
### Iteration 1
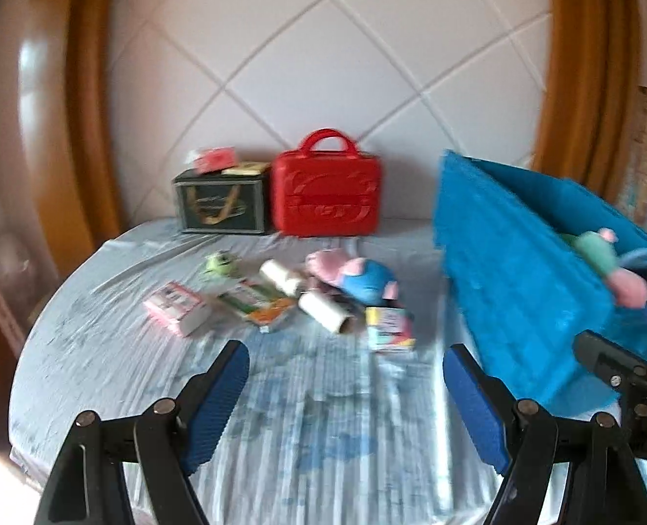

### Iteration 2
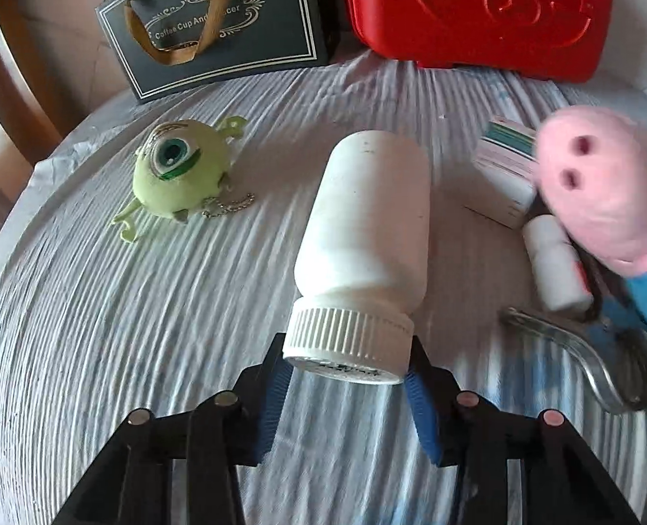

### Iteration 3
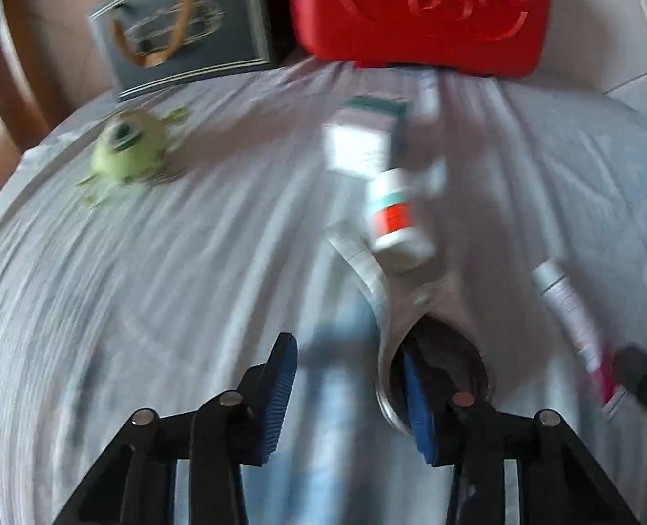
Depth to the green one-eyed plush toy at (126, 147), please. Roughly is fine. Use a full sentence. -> The depth of the green one-eyed plush toy at (126, 147) is 17 centimetres.
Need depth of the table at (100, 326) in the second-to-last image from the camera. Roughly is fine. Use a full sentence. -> Relative to the camera, the table at (100, 326) in the second-to-last image sits at a depth of 16 centimetres.
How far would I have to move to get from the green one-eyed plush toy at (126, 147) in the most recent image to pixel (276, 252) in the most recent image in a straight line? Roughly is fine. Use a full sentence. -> The straight-line distance between the green one-eyed plush toy at (126, 147) in the most recent image and pixel (276, 252) in the most recent image is 14 centimetres.
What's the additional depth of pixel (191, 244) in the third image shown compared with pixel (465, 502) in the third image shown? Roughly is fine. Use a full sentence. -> Subtracting the depth of pixel (465, 502) in the third image shown from that of pixel (191, 244) in the third image shown gives 13 centimetres.
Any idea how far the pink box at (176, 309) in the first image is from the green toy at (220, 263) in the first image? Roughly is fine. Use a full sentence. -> The pink box at (176, 309) in the first image and the green toy at (220, 263) in the first image are 18 centimetres apart.
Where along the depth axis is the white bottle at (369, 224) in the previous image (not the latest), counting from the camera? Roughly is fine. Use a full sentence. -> The white bottle at (369, 224) in the previous image (not the latest) lies at roughly 10 centimetres from the camera.
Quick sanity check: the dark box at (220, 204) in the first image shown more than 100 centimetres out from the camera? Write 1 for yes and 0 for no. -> 0
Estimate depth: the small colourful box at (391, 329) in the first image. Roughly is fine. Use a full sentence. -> The distance from the camera to the small colourful box at (391, 329) in the first image comes out to 51 centimetres.
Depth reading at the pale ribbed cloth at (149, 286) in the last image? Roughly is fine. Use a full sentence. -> The depth of the pale ribbed cloth at (149, 286) in the last image is 15 centimetres.
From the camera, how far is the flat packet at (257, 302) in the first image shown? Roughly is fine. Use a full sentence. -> The distance from the camera to the flat packet at (257, 302) in the first image shown comes out to 61 centimetres.
